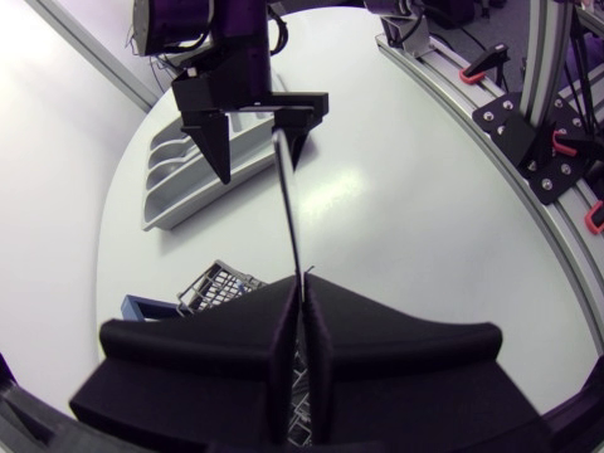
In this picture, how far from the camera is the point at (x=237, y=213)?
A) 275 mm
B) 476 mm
B) 476 mm
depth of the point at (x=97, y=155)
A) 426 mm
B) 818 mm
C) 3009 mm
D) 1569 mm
B) 818 mm
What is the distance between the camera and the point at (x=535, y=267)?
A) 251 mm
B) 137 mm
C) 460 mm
A) 251 mm
